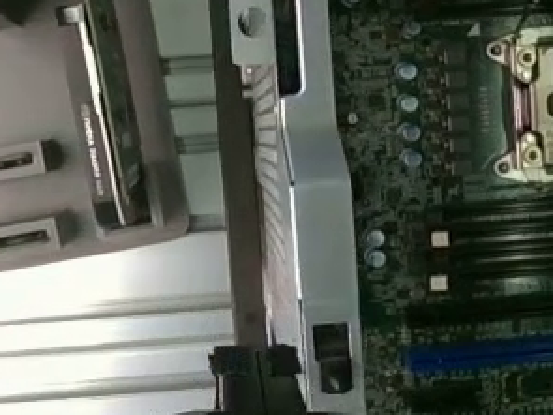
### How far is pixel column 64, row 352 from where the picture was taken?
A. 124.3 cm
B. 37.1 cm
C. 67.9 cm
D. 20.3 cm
B

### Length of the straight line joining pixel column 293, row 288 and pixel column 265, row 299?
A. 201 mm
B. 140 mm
B

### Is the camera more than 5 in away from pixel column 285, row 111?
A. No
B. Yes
B

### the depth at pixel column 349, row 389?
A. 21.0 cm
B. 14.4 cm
A

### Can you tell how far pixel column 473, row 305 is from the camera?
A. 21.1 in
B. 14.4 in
B

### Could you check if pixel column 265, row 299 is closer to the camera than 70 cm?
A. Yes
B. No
A

